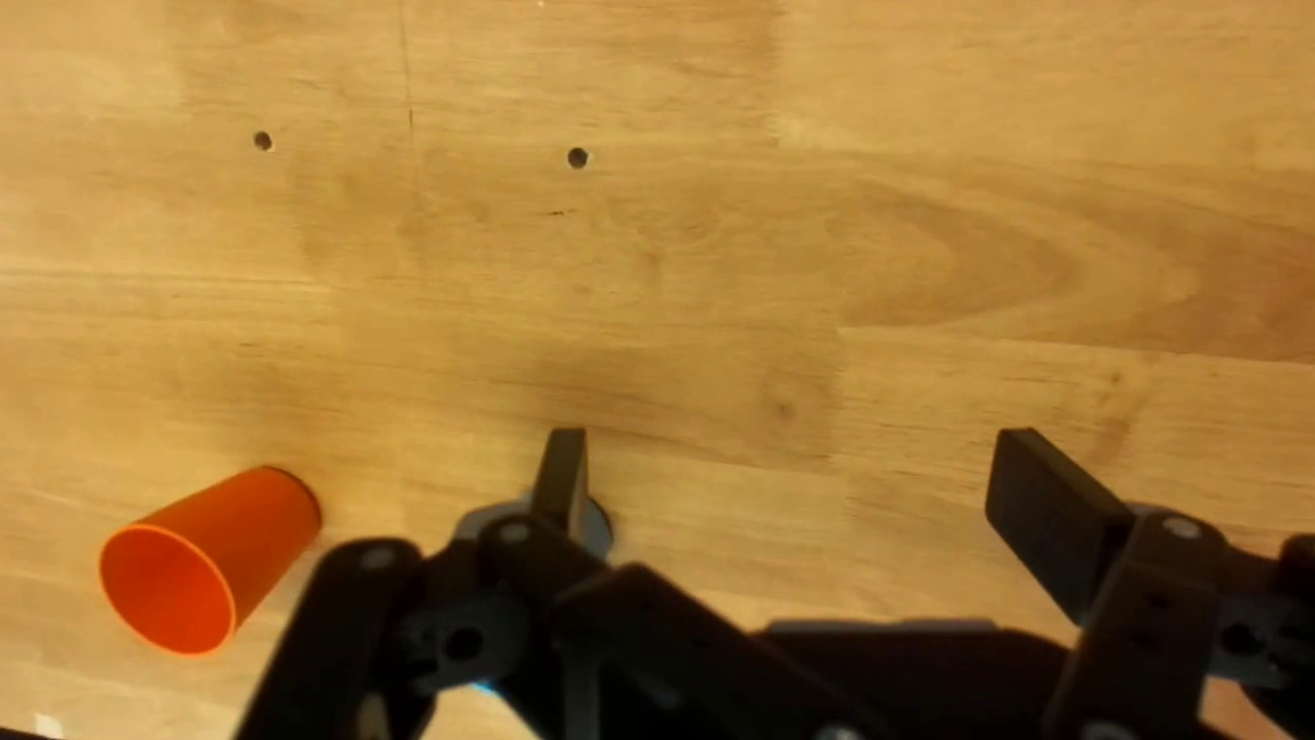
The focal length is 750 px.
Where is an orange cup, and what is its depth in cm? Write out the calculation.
Position in the image: (217, 556)
Opposite edges: (161, 509), (263, 595)
Apparent size = sqrt((263 - 161)^2 + (595 - 509)^2) = 133 px
Actual size ≈ 6.5 cm
Distance = focal length * actual size / apparent size = 750 * 6.5 / 133 = 36.7 cm
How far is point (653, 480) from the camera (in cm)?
39.0
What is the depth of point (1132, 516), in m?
0.127
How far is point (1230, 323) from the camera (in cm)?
30.9
